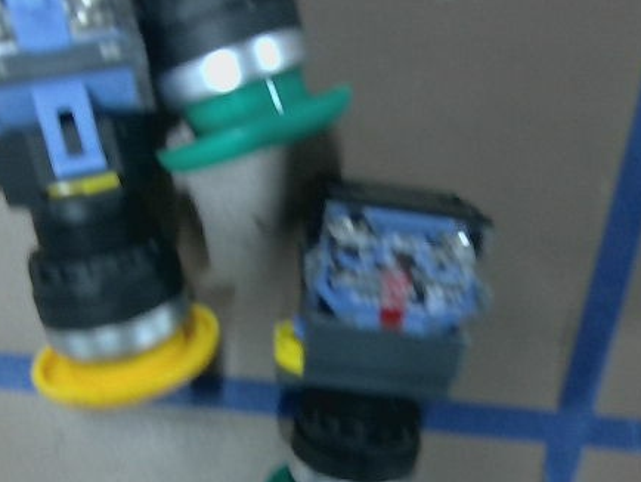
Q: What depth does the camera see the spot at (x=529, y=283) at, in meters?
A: About 0.169 meters.
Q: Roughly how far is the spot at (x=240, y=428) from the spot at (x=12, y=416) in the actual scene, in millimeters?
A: About 56 millimeters.
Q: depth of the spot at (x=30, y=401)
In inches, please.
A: About 6.6 inches.
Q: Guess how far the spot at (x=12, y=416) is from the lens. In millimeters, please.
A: About 169 millimeters.
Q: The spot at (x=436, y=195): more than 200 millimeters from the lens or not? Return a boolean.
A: False
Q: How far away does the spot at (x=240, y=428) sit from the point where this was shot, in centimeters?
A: About 17.5 centimeters.
